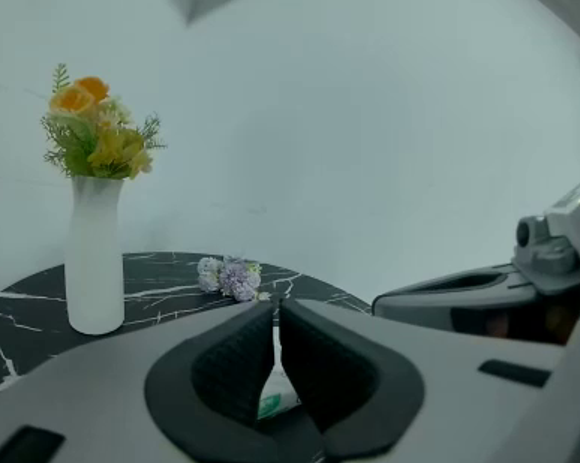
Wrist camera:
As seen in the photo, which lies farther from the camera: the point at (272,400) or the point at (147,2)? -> The point at (147,2).
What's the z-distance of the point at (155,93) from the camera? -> ~59.8 centimeters.
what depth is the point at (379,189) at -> ~72.7 centimeters.
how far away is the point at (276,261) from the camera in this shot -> ~76.6 centimeters.
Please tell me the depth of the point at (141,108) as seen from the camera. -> ~55.7 centimeters.
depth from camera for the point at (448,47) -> ~63.3 centimeters.
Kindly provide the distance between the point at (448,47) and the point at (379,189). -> ~69.7 centimeters.
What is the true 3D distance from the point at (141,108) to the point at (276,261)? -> ~67.0 centimeters.
